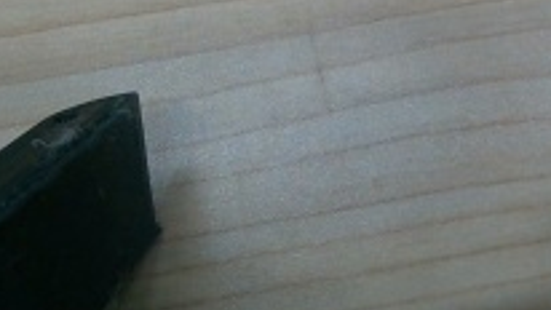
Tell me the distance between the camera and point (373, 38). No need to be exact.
About 107 millimetres

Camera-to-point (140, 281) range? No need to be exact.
About 99 millimetres

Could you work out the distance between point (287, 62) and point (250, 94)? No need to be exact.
About 9 millimetres

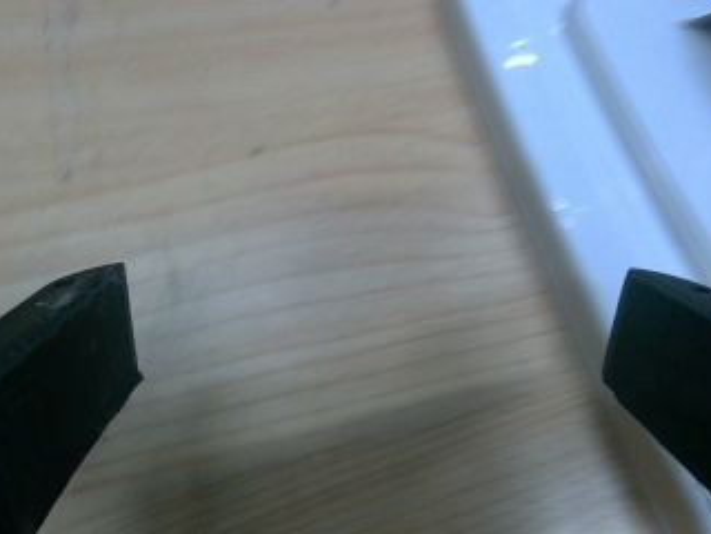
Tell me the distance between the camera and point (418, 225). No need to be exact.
About 136 millimetres

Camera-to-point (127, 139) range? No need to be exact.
About 140 millimetres

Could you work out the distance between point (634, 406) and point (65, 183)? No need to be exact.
About 145 millimetres

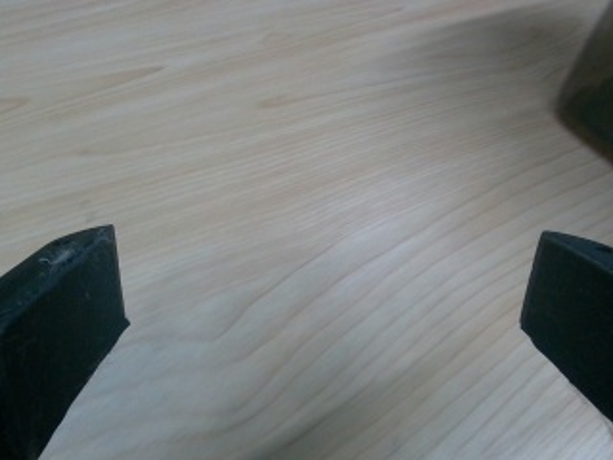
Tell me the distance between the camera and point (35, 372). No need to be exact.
About 61 millimetres

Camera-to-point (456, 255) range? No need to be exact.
About 174 millimetres

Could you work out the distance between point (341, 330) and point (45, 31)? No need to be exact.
About 249 millimetres

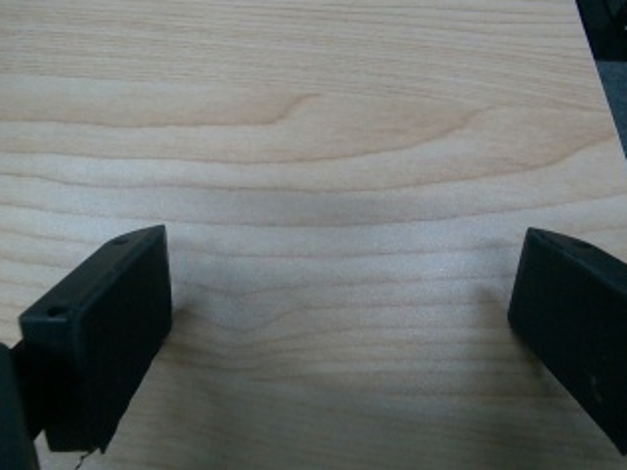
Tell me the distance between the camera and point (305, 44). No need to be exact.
About 144 millimetres

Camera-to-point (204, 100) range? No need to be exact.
About 132 millimetres

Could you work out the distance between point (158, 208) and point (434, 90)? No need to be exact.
About 90 millimetres

